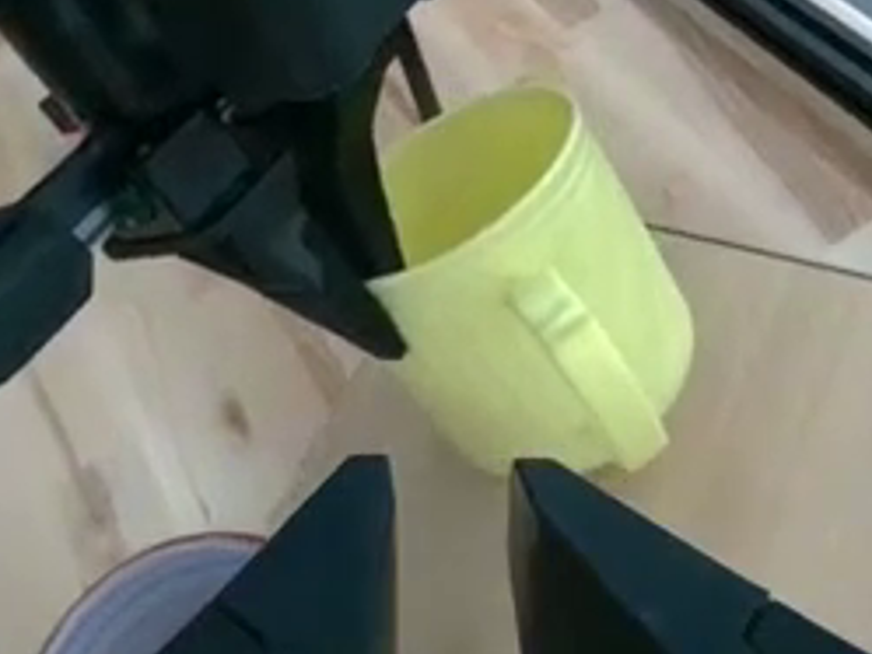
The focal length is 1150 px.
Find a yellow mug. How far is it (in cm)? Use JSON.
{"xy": [534, 299], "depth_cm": 28.4}
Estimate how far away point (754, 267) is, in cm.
38.3
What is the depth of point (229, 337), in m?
0.50
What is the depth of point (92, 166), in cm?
24.6
